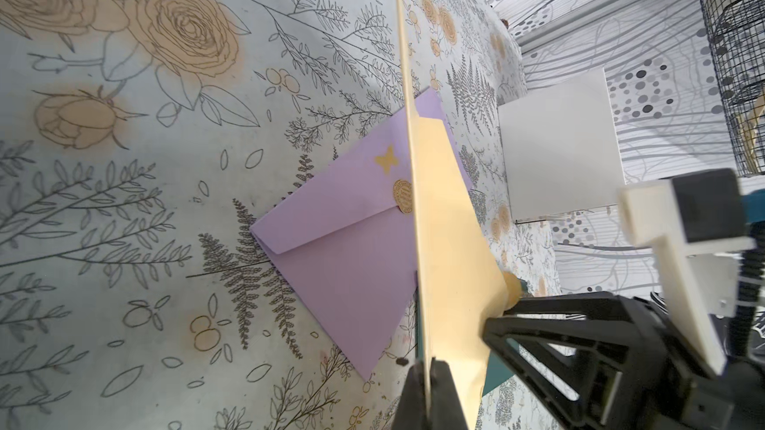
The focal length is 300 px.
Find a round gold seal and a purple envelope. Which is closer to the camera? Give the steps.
Round gold seal: pixel (403, 190), depth ≈ 23.7 cm
Purple envelope: pixel (335, 237), depth ≈ 17.7 cm
Depths: 17.7 < 23.7
Closer to the camera: purple envelope
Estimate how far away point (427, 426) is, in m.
0.069
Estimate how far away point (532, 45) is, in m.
0.696
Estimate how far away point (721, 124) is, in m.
0.546
